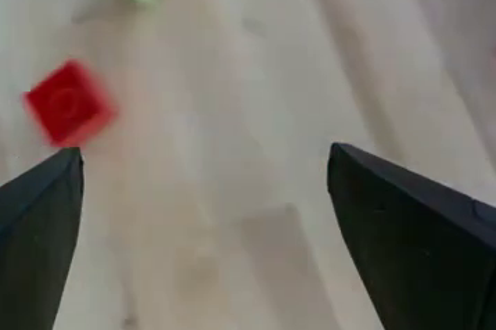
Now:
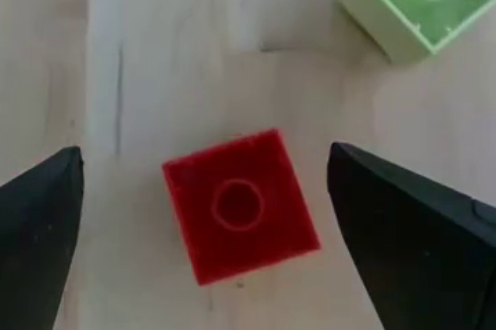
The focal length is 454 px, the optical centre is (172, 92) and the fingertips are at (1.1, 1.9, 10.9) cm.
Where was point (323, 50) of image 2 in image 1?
[105, 12]
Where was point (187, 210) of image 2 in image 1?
[42, 114]
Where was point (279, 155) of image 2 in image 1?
[76, 72]
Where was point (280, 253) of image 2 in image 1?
[89, 118]
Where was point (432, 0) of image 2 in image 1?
out of view
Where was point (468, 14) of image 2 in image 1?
out of view
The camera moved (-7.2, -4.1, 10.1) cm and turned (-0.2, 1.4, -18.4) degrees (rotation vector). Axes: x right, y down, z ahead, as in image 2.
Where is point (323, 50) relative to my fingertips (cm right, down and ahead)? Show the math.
Match in image 1: (105, 12)
Lens distortion: small
Corrected for the turn = (105, 12) rotated by (0.2, -1.4, 18.4) degrees = (123, -9)
Parallax in x = 123 - 323 = -200 px
Pixels from centre = 123 - 172 = -49 px
Depth = (focal length × move right - pixels from centre × move ahead) / parallax = (454 × (-7.2) - (-49) × 10.1) / (-200) = (-3268.8 - (-494.9)) / (-200) = -2773.9 / (-200) = 13.9 cm
Right of the camera = (x - centre x) × depth / focal length = (323 - 172) × 13.9 / 454 = 4.6 cm
Down from the camera = (y - centre y) × depth / focal length = (50 - 92) × 13.9 / 454 = -1.3 cm
Offset = (right, down, depth) - fingertips = (4.6, -1.3, 13.9) - (1.1, 1.9, 10.9) = (3.5, -3.2, 3.0) cm
Would closing now pinch that exact spot? no
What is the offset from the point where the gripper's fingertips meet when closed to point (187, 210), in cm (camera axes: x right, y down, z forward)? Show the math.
Match in image 1: (42, 114)
Lens distortion: small
Corrected for the turn = (42, 114) rotated by (0.2, -1.4, 18.4) degrees = (30, 68)
Parallax in x = 30 - 187 = -157 px
Pixels from centre = 30 - 172 = -142 px
Depth = (focal length × move right - pixels from centre × move ahead) / parallax = (454 × (-7.2) - (-142) × 10.1) / (-157) = (-3268.8 - (-1434.2)) / (-157) = -1834.6 / (-157) = 11.7 cm
Right of the camera = (x - centre x) × depth / focal length = (187 - 172) × 11.7 / 454 = 0.4 cm
Down from the camera = (y - centre y) × depth / focal length = (210 - 92) × 11.7 / 454 = 3.0 cm
Offset = (right, down, depth) - fingertips = (0.4, 3.0, 11.7) - (1.1, 1.9, 10.9) = (-0.7, 1.1, 0.8) cm
Would closing now pinch that exact spot? maybe
